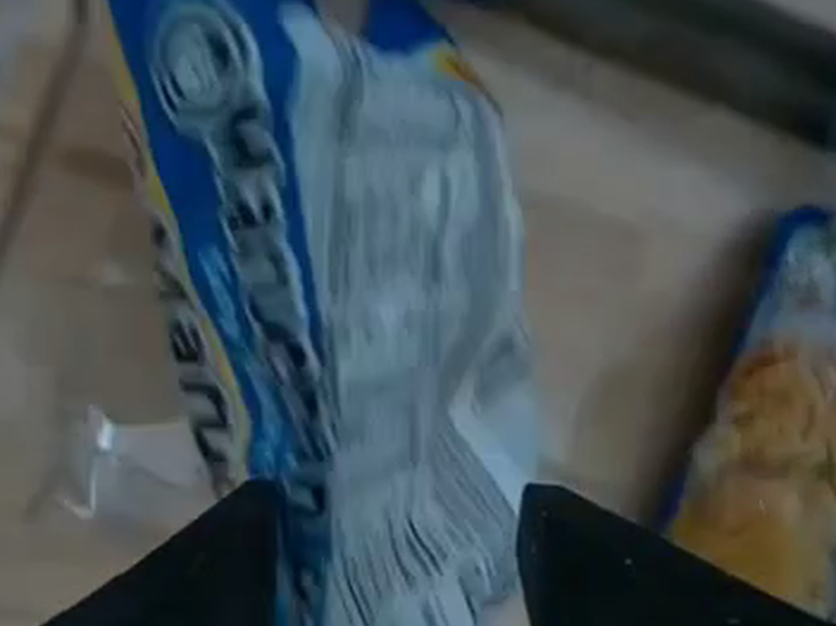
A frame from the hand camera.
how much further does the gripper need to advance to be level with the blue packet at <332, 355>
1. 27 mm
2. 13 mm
2
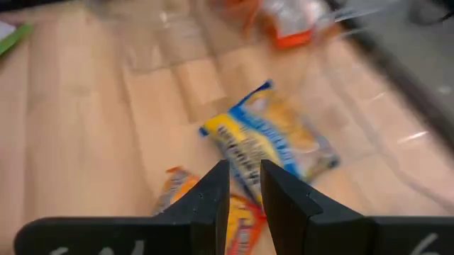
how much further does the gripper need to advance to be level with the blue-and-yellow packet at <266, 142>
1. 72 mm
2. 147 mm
2
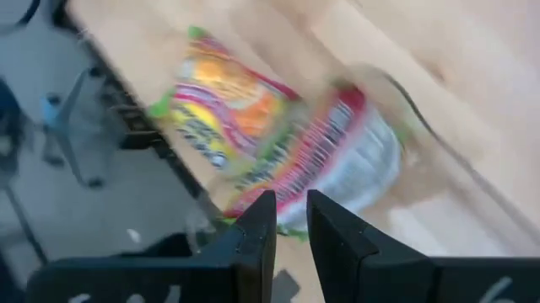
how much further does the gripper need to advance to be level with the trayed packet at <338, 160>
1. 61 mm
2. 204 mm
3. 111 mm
1
